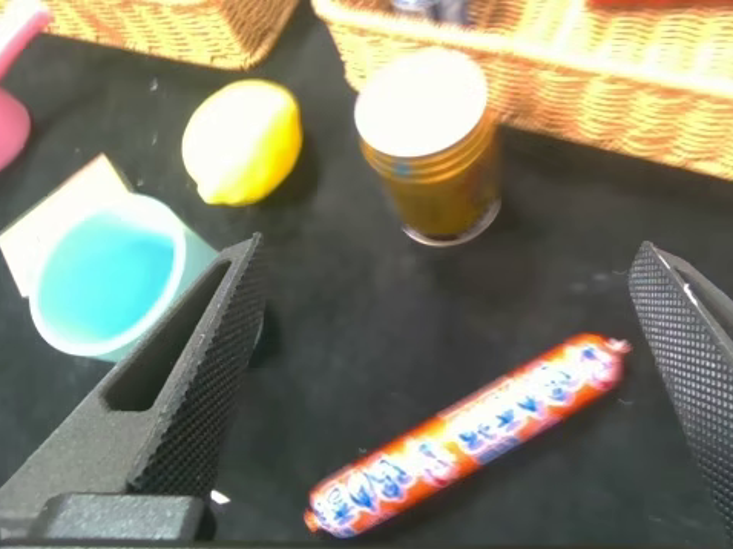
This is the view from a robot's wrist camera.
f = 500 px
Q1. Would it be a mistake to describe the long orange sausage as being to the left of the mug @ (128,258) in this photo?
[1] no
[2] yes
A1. 2

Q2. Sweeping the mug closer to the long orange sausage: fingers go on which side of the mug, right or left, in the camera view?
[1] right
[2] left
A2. 2

